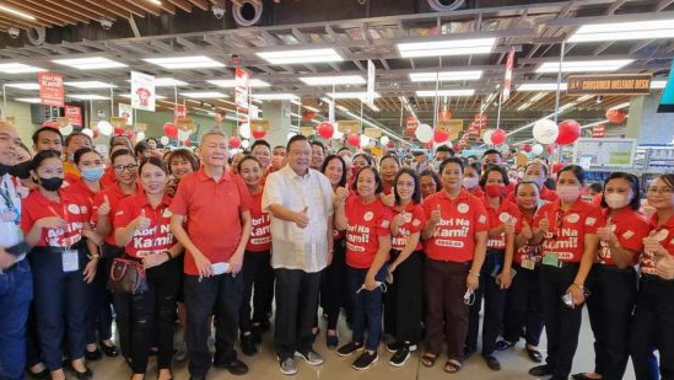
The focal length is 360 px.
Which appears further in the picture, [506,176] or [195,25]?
[195,25]

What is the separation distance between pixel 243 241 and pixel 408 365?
5.37 feet

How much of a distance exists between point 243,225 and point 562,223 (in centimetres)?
229

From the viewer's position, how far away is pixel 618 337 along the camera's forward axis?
93.2 inches

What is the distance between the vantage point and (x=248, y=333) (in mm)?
2934

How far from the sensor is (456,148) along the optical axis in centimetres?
1611

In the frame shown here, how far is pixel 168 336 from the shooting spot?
98.0 inches

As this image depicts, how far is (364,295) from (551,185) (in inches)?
105

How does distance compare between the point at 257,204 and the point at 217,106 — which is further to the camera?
the point at 217,106

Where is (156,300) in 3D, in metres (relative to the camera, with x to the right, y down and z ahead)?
(-1.25, 0.77, 2.44)

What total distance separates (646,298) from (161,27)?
6.62 metres

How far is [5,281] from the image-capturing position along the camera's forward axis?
2040mm

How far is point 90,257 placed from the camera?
8.20 ft

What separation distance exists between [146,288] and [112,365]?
932 millimetres

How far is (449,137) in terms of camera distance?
9115mm

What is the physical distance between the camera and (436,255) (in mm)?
2741

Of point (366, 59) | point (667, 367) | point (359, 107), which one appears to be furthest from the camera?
point (359, 107)

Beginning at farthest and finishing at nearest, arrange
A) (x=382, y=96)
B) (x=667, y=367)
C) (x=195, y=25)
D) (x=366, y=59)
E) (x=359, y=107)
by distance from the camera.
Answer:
(x=359, y=107), (x=382, y=96), (x=366, y=59), (x=195, y=25), (x=667, y=367)

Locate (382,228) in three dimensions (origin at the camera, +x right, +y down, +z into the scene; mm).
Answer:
(343, 290, 2687)

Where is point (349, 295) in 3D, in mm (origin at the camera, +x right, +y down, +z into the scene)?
(109, 947, 3161)

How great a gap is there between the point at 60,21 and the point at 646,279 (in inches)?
315

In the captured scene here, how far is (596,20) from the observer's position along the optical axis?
15.3 feet

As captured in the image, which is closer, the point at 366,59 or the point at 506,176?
the point at 506,176
